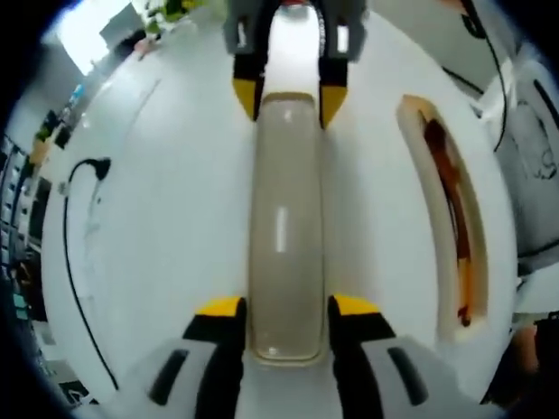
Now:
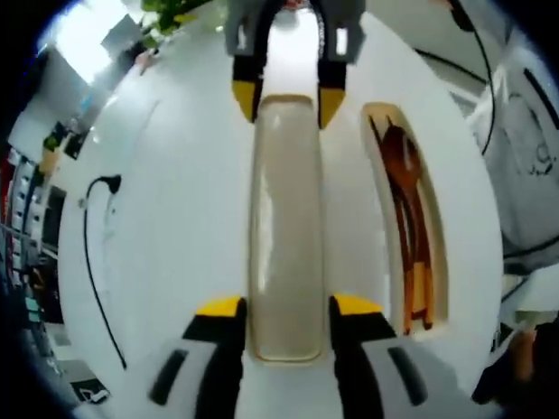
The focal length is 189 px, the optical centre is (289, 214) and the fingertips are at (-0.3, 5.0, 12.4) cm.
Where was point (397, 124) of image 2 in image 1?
[431, 119]
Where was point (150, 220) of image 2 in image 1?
[143, 216]
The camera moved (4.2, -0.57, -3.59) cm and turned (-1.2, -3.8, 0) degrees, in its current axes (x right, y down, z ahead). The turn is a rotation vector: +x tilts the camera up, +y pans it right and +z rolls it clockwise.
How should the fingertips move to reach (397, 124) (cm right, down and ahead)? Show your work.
Match in image 1: (431, 119)
Lens distortion: too large to triangulate
Depth ~ 17.0 cm
Right of the camera ~ 12.3 cm
Down from the camera ~ -10.3 cm
From the fingertips = (right, down, depth) - fingertips = (12.3, -10.3, 17.0) - (-0.3, 5.0, 12.4) = (12.6, -15.3, 4.6) cm
Between the fingers? no
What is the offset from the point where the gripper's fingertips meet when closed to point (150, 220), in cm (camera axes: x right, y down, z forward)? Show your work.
Match in image 1: (143, 216)
Lens distortion: too large to triangulate
Depth ~ 19.8 cm
Right of the camera ~ -18.1 cm
Down from the camera ~ 0.8 cm
From the fingertips = (right, down, depth) - fingertips = (-18.1, 0.8, 19.8) - (-0.3, 5.0, 12.4) = (-17.8, -4.2, 7.4) cm
Between the fingers? no
